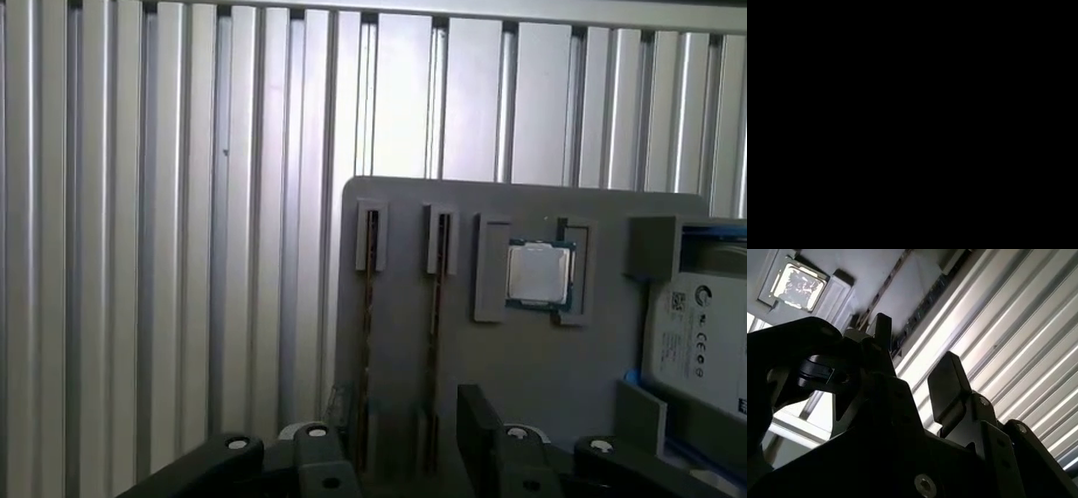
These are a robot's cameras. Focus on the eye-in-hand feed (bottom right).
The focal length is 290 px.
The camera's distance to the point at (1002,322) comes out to 255 millimeters.
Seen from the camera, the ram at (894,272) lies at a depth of 222 millimeters.
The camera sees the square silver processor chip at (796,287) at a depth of 219 millimeters.
